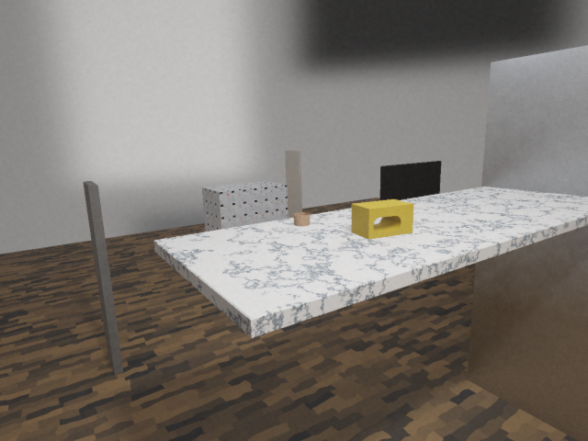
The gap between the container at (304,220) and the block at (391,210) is 133 mm.
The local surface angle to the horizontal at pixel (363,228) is 90°.
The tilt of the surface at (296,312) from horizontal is 90°.
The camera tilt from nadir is 78°.
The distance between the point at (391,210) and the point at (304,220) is 238 mm.
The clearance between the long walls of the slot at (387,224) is 36 mm.
